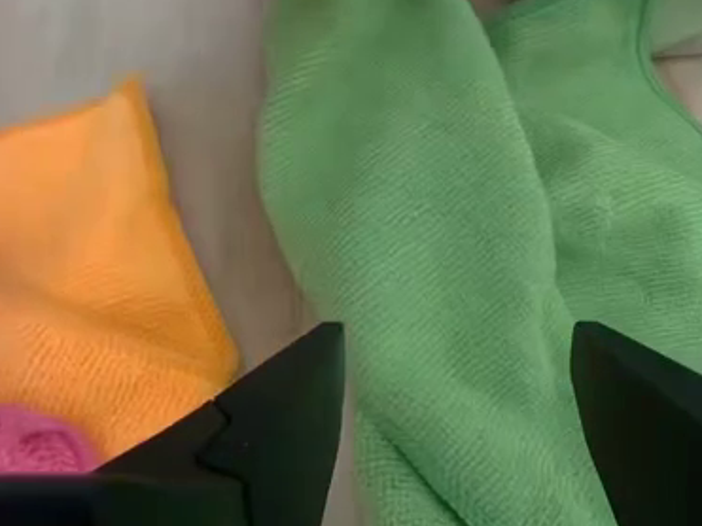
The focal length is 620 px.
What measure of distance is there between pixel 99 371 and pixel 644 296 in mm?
161

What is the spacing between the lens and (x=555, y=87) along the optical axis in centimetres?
23.1

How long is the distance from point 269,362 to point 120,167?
0.455 ft

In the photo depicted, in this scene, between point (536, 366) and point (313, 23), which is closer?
point (536, 366)

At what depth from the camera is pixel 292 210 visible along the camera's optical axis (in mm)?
185

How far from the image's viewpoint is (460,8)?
19.2cm

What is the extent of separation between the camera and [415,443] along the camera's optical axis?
0.156 m

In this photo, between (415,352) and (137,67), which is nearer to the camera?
(415,352)

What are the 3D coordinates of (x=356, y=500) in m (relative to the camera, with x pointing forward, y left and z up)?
(0.164, -0.002, -0.062)

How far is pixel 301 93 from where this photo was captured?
19.1 cm

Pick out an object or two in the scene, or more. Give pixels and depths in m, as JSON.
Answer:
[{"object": "green towel", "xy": [434, 218], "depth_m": 0.174}, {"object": "orange towel", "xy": [57, 277], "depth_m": 0.182}]

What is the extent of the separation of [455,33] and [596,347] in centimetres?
12.9

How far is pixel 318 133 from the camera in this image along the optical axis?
0.620 feet

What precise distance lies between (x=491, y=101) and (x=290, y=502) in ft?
0.465

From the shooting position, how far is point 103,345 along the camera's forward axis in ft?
0.555

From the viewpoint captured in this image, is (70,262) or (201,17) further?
(201,17)

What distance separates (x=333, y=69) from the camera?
0.628 feet

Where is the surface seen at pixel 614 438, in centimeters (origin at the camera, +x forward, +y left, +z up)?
(8.8, -3.9, -2.6)
